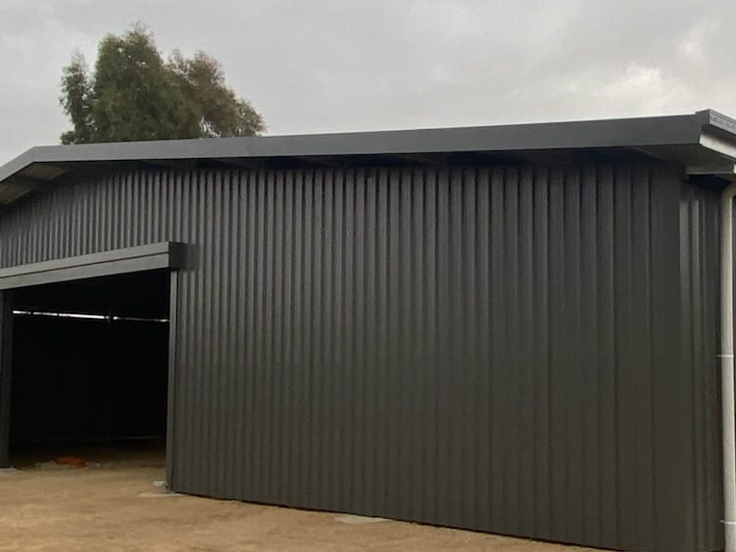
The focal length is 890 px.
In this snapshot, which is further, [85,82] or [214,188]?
[85,82]

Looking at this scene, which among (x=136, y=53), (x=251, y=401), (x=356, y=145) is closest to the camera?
(x=356, y=145)

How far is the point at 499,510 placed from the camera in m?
7.50

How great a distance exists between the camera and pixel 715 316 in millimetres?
6769

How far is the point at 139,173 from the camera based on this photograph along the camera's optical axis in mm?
11826

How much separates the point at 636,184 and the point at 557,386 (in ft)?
5.76

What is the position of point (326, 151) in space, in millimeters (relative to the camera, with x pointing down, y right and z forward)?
(-1189, -377, 8779)

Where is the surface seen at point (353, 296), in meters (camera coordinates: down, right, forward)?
(0.21, -0.13, 9.03)

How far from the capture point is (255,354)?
10064mm

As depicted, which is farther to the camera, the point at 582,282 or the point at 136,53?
the point at 136,53

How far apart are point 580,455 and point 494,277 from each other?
5.69ft

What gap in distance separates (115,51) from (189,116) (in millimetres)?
3283

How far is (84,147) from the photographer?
39.2ft

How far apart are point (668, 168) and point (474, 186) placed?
1922mm

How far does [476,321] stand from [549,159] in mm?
1572

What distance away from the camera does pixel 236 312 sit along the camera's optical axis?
10.3 meters

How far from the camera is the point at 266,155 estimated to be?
9.46 metres

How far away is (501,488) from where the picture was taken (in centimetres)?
751

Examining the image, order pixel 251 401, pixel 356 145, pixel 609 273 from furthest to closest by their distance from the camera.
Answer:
pixel 251 401
pixel 356 145
pixel 609 273

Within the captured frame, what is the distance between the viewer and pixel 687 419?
6.42 m

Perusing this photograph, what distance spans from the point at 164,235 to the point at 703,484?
726 cm

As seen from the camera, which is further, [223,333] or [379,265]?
[223,333]

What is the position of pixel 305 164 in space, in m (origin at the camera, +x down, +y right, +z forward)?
(-1.17, -0.62, 9.63)
